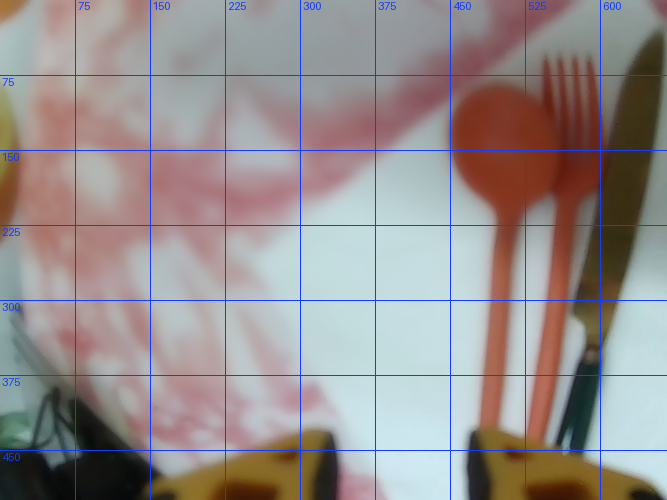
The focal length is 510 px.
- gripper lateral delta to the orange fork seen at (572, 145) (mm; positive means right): 55
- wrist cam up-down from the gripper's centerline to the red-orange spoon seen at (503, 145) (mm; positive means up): 29
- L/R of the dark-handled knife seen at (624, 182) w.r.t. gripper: right
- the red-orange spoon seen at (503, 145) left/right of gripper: right
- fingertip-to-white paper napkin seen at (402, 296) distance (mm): 112
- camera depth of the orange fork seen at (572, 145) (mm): 163
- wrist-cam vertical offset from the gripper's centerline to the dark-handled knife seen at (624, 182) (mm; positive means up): 20
